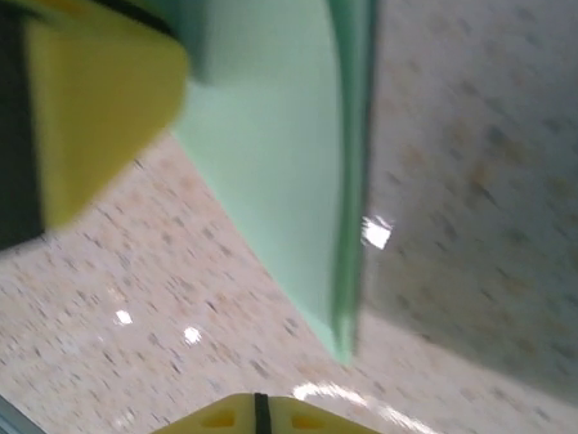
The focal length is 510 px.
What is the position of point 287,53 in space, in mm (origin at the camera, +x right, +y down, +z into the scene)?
(0, -31, 96)

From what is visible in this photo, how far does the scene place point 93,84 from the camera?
75 mm

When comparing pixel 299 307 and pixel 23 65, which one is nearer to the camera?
pixel 23 65

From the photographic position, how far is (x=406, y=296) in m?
0.102

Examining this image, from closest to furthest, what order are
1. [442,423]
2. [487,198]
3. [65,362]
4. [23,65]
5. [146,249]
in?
[23,65] → [487,198] → [442,423] → [146,249] → [65,362]

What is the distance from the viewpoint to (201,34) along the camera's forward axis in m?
0.104

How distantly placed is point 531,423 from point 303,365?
5.2 cm

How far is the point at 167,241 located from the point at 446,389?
7.9 cm

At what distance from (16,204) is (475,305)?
81mm

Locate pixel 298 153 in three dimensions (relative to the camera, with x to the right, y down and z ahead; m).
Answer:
(0.002, -0.013, 0.104)

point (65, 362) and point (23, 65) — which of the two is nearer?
point (23, 65)

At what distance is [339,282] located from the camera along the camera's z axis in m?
0.110

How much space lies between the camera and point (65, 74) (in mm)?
69

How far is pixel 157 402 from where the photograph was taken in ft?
0.573

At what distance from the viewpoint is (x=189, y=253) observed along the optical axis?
0.134 metres

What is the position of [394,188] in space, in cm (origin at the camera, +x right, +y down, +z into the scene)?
(1.9, -0.5, 9.5)

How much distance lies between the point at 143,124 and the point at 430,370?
76 mm

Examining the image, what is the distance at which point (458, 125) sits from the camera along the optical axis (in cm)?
8.4

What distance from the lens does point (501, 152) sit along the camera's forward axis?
8.3 centimetres

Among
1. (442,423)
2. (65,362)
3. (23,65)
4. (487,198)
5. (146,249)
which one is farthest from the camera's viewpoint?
(65,362)

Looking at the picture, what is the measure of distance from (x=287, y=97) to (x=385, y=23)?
24 millimetres
